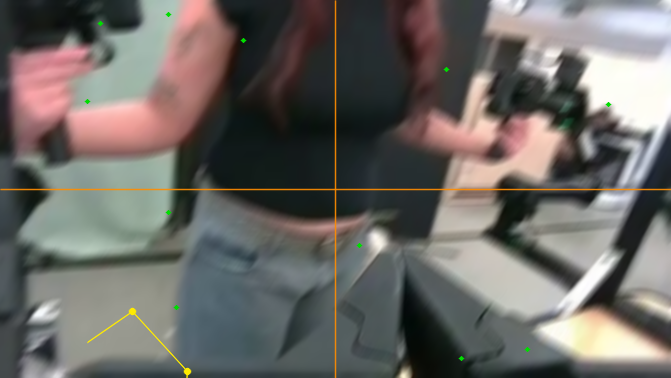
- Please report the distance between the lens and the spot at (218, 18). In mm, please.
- It's 574 mm away.
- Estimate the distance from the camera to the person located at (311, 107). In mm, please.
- Approximately 606 mm.
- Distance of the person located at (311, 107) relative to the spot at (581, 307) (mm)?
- The distance is about 594 mm.
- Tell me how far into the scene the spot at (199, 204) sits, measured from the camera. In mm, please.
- It's 713 mm away.
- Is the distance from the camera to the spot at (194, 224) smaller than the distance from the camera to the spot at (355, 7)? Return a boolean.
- False
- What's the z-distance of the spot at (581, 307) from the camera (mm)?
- Maybe 764 mm.
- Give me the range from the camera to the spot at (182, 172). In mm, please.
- Depth: 2291 mm.
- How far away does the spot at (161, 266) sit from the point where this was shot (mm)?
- I'd say 2105 mm.
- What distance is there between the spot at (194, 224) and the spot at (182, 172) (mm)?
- They're about 1673 mm apart.
